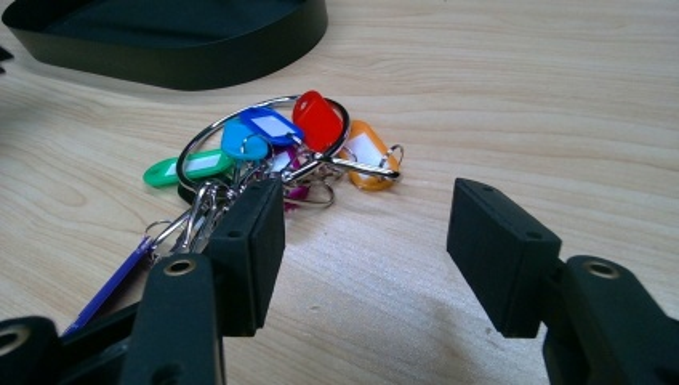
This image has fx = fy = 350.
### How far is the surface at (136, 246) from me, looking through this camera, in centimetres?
I'd estimate 15.1 centimetres.

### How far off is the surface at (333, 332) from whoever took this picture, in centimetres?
Close to 11.8 centimetres.

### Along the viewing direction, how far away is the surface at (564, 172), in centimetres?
It's 14.9 centimetres away.

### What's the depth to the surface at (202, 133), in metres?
Around 0.189 metres.

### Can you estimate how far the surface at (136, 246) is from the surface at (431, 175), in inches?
5.3 inches

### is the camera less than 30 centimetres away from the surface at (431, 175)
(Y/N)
Y

